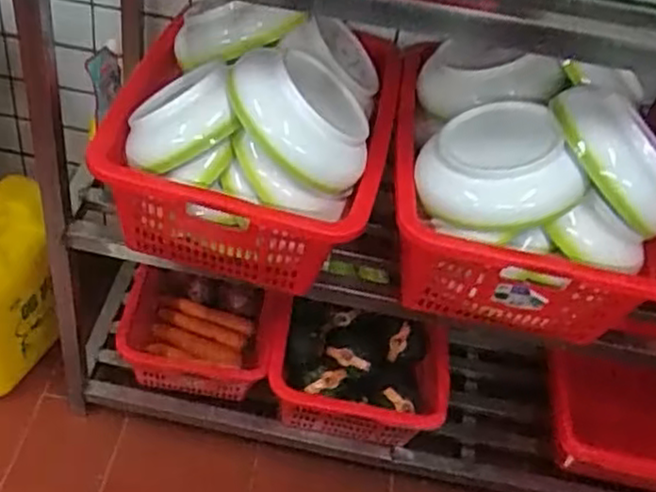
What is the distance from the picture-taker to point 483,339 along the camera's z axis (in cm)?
168.4

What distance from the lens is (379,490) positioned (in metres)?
1.435

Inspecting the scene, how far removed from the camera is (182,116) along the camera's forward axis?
1035 mm

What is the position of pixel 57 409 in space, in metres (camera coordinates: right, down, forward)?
(-0.609, 0.368, 1.516)

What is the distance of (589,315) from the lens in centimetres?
109.7

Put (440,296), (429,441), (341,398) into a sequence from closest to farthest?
1. (440,296)
2. (341,398)
3. (429,441)

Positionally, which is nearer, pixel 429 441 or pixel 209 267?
pixel 209 267

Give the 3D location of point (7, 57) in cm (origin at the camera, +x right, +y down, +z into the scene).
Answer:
(-77.2, -44.9, 168.2)

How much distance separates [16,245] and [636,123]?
1116 mm

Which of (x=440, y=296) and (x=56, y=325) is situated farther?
(x=56, y=325)

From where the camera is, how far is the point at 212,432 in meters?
1.502

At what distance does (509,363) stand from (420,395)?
34.3 centimetres

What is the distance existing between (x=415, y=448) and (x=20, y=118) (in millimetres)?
1244

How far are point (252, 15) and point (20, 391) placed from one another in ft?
3.127

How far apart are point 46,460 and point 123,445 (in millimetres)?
197

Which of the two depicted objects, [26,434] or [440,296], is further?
[26,434]

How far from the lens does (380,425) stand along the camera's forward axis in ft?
4.647

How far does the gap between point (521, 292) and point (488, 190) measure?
6.17 inches

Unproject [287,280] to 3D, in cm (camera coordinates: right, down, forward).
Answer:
(-6.6, 5.7, 110.9)

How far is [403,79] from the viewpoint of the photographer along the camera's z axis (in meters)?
1.241

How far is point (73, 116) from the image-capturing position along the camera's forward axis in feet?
5.604

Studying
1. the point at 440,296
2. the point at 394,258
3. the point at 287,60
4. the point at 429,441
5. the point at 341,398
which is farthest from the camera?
the point at 429,441

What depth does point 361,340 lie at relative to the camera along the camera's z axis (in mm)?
1550
